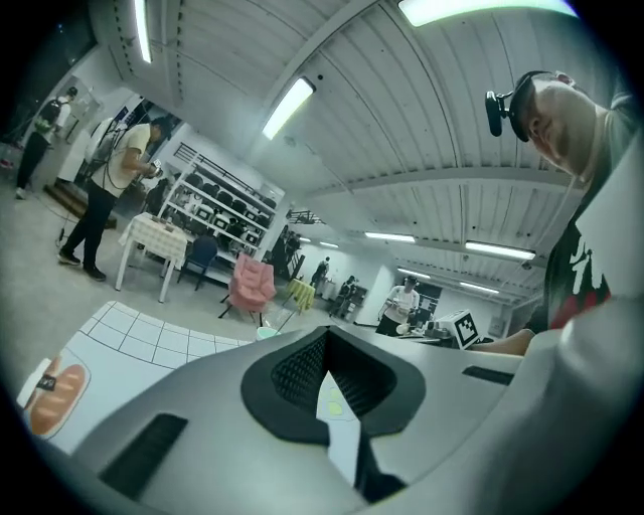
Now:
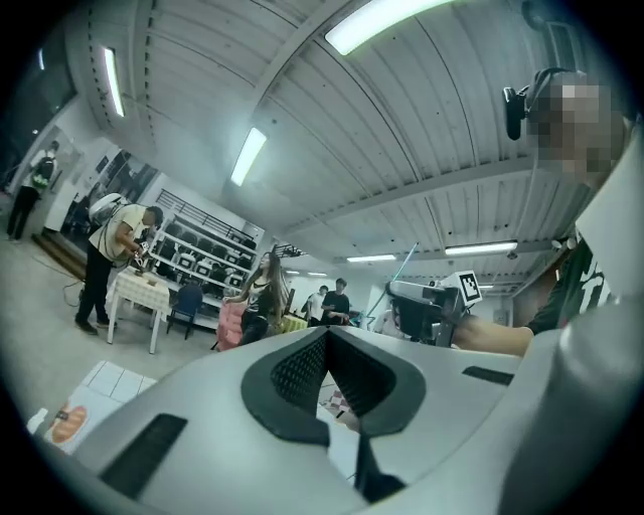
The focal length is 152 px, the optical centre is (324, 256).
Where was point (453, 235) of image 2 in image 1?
[476, 230]
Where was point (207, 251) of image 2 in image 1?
[227, 205]
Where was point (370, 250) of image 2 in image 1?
[389, 229]
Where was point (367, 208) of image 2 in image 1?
[400, 184]
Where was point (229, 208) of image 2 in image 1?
[253, 165]
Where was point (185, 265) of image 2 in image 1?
[203, 216]
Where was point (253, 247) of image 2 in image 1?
[272, 206]
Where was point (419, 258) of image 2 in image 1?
[436, 246]
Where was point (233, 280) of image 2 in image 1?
[250, 236]
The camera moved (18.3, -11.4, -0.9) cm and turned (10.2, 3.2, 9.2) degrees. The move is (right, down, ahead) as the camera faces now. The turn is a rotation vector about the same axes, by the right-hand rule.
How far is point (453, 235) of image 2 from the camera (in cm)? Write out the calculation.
Match in image 1: (476, 230)
Lens distortion: too large to triangulate
Depth ≈ 234.5 cm
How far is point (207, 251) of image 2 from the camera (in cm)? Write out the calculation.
Match in image 1: (227, 205)
Lens distortion: too large to triangulate
Depth ≈ 250.4 cm
